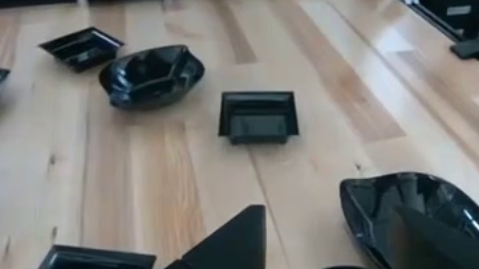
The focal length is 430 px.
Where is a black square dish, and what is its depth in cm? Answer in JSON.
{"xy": [85, 48], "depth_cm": 43.5}
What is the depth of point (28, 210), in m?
0.287
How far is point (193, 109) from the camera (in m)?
0.379
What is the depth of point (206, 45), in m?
0.472
